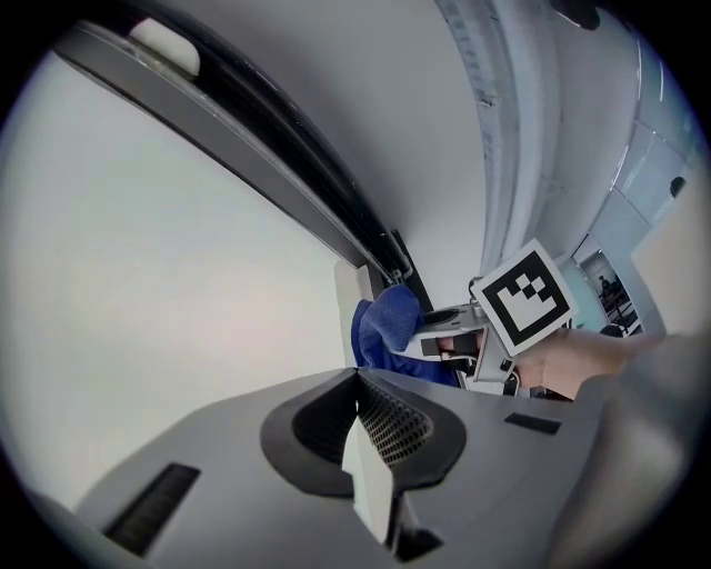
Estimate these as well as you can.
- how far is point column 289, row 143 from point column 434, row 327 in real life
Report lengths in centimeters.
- 22 centimeters
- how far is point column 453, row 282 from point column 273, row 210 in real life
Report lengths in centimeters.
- 76 centimeters
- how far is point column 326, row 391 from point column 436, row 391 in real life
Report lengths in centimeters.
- 5 centimeters
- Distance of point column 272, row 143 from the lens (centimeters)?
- 10 centimeters
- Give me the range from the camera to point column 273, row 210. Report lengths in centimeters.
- 21 centimeters
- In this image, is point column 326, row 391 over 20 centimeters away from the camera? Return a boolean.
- false
